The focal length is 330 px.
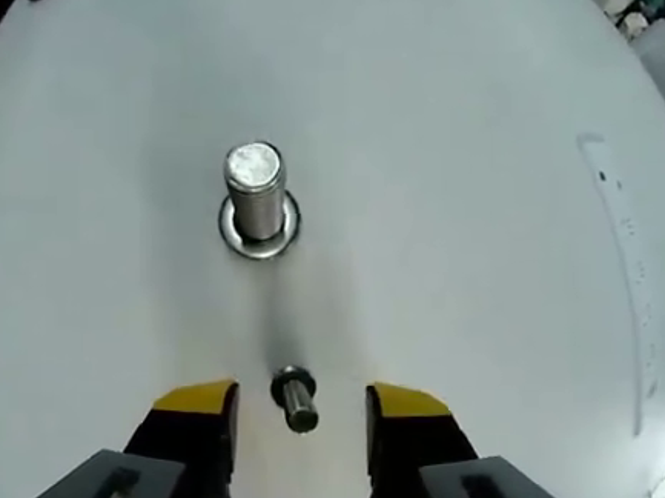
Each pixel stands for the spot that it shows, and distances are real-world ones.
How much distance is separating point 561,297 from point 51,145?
1.138 ft

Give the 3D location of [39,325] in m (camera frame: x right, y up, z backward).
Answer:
(-0.157, -0.043, -0.120)

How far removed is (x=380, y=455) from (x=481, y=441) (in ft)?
0.375

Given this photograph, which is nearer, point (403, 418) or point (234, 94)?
point (403, 418)

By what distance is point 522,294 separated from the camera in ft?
0.559

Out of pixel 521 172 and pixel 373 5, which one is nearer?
pixel 521 172

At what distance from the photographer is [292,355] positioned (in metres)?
0.143

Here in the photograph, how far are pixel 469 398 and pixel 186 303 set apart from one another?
0.152m

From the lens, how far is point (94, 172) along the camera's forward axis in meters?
0.146

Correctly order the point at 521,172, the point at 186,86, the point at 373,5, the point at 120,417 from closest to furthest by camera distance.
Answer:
1. the point at 120,417
2. the point at 186,86
3. the point at 521,172
4. the point at 373,5

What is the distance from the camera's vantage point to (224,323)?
14.1cm

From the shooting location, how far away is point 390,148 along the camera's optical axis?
17.7 centimetres

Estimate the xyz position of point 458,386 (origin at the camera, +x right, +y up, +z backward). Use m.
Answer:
(0.068, -0.071, -0.152)

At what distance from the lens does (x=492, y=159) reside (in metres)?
0.189

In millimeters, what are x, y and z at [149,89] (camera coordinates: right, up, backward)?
(-111, 101, -163)

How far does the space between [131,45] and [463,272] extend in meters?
0.268

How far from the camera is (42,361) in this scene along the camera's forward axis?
11.6 centimetres

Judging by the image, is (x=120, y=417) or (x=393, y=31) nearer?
(x=120, y=417)

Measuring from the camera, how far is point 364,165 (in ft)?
0.563

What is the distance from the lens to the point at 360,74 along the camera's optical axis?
0.188 m

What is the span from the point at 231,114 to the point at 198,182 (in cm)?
4.5

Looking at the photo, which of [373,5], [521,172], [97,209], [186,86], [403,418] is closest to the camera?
[403,418]

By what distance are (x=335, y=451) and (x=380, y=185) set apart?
0.136 meters
